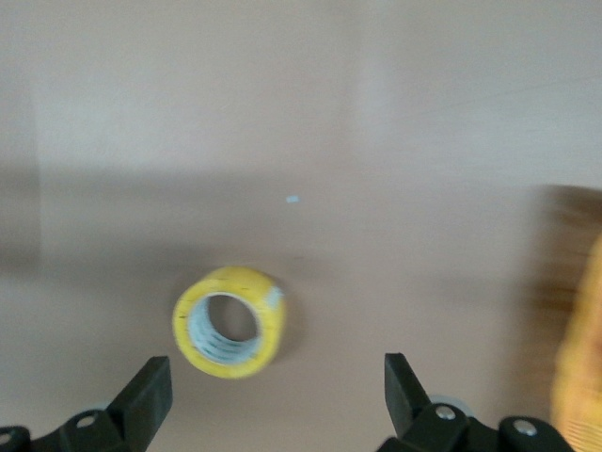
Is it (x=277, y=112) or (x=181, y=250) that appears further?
(x=181, y=250)

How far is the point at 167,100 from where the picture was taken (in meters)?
0.392

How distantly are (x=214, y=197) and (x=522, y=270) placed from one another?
331 mm

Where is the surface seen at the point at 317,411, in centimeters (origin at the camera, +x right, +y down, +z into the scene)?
(1.7, 21.7, 42.6)

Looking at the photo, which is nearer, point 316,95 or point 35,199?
point 316,95

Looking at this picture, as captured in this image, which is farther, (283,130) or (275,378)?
(275,378)

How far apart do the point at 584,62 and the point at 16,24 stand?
1.928ft

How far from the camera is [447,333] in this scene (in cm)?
39.0

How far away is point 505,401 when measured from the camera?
387mm

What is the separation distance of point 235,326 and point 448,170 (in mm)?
287

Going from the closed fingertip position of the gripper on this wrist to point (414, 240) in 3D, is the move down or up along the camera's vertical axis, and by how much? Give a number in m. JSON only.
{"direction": "up", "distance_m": 0.046}

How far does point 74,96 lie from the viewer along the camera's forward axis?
40.5 cm

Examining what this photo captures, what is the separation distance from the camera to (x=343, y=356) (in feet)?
1.353

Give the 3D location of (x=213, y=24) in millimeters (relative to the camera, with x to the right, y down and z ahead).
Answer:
(-92, -211, 374)

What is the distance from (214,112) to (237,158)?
0.178 ft

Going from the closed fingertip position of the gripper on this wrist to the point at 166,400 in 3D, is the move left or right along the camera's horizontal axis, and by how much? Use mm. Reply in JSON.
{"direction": "left", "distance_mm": 44}

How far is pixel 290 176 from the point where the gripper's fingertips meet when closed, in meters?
0.252

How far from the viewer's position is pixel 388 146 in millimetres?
372

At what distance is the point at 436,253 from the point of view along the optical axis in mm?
381

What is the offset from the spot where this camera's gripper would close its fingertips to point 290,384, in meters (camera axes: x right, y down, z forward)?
(-0.004, 0.125, 0.262)

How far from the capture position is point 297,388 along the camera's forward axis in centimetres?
42.5

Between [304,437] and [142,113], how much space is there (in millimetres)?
418

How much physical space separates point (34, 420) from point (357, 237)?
1.601 feet

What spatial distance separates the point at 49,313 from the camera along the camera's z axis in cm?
45.2

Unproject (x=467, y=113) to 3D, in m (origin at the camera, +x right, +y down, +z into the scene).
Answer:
(0.163, -0.112, 0.357)
